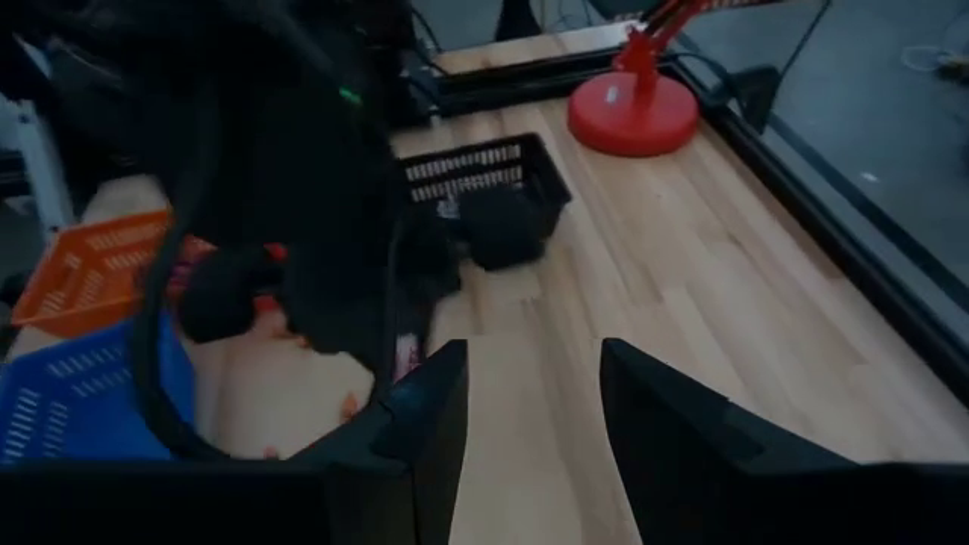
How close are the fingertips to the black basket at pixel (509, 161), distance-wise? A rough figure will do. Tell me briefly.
About 16 inches.
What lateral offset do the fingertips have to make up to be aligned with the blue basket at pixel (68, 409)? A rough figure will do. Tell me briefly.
About 13 inches left.
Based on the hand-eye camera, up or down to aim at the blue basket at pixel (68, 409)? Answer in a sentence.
The answer is down.
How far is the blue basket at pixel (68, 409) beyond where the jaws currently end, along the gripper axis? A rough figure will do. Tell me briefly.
Approximately 9 inches.
